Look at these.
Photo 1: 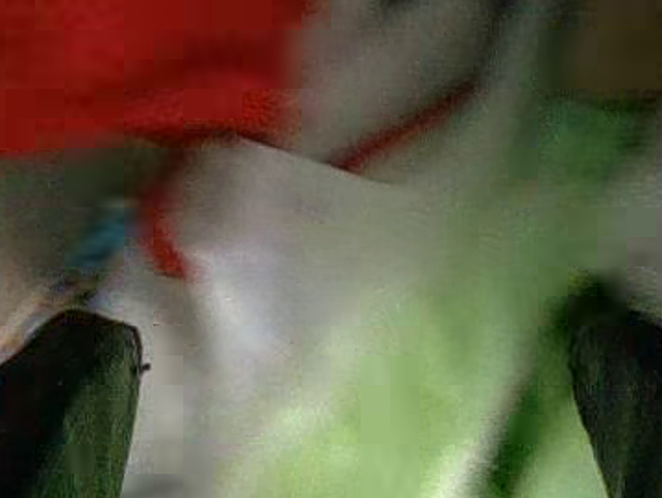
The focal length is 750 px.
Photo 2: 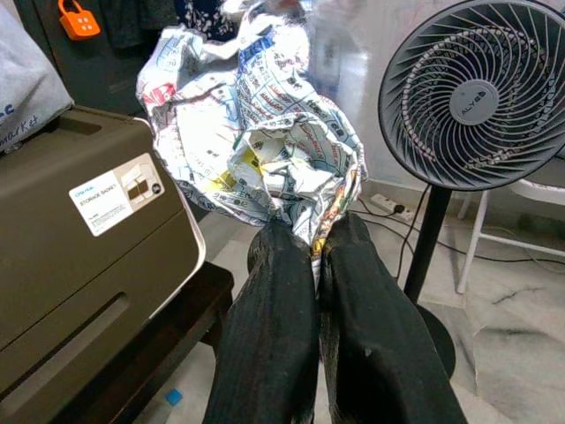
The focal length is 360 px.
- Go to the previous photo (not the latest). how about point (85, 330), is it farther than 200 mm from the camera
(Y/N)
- N.
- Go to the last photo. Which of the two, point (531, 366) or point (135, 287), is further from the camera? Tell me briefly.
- I think point (531, 366).
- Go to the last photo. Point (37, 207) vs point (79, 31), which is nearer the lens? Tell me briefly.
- Looks like point (37, 207).
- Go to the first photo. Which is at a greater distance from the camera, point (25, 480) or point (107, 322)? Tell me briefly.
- That would be point (107, 322).
